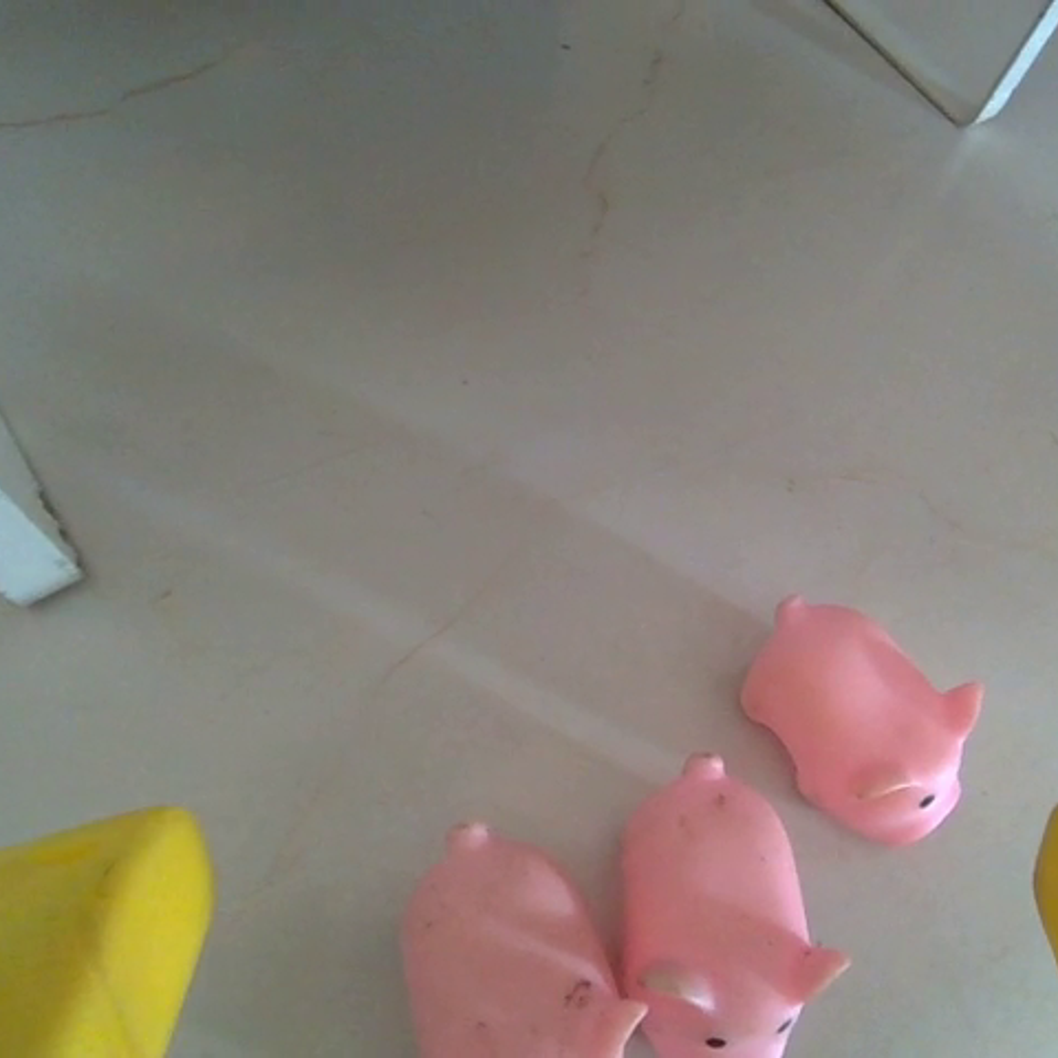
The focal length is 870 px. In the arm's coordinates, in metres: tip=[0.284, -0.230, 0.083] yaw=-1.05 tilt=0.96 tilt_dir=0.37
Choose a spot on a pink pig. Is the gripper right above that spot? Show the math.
Pink pig: at (726, 968)
Where the gripper would land: (563, 892)
Gap right in the picture ≈ 0.025 m
Gap up in the picture ≈ -0.011 m
Picture right, in the arm's axes = (cos(yaw), sin(yaw)) = (cos(-1.05), sin(-1.05)) = (0.498, -0.867)
Picture up, in the arm's axes = (-sin(yaw), cos(yaw)) = (0.867, 0.498)
Move = gap right × picture right + gap up × picture up = 0.025 × (0.498, -0.867) + (-0.011) × (0.867, 0.498) = (0.003, -0.027) m
New position = tip + move = (0.284, -0.230) + (0.003, -0.027) = (0.287, -0.257) m
Distance to move = √(0.003² + (-0.027)²) = 0.027 m
Lined up (within 0.02 m)? 0.027 ≥ 0.02, so no
